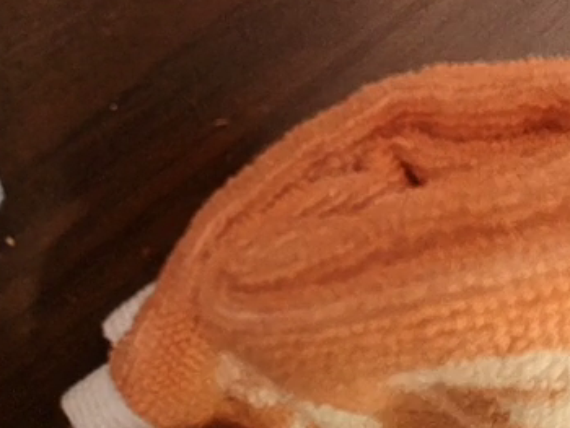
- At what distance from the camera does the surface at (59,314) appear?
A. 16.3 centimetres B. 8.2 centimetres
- B. 8.2 centimetres
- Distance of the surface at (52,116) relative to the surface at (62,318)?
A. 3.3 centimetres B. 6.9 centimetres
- A. 3.3 centimetres
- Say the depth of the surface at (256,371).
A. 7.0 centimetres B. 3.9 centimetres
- A. 7.0 centimetres
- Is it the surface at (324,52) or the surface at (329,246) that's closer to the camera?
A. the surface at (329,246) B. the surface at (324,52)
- A. the surface at (329,246)
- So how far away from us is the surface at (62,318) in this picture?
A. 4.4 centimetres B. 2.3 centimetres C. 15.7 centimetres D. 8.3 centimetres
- D. 8.3 centimetres
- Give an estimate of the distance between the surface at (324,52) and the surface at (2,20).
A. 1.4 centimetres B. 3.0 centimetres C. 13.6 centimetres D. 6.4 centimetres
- D. 6.4 centimetres
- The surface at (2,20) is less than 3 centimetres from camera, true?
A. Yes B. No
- B. No
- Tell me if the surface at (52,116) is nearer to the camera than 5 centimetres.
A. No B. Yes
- A. No
